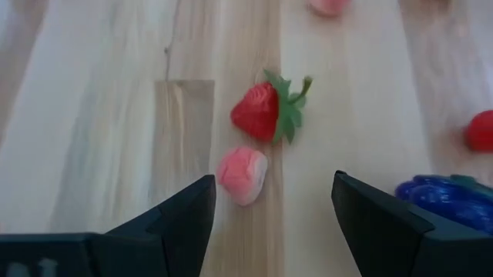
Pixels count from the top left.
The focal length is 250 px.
If the camera image were flipped horizontally, on which side of the strawberry at 266,115 would the red cherry at 480,128 appear, left or right? Answer in JSON. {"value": "left"}
Which direction of camera yaw, left or right, would bring the red cherry at 480,128 closer to the middle of the image? Answer in JSON. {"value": "right"}
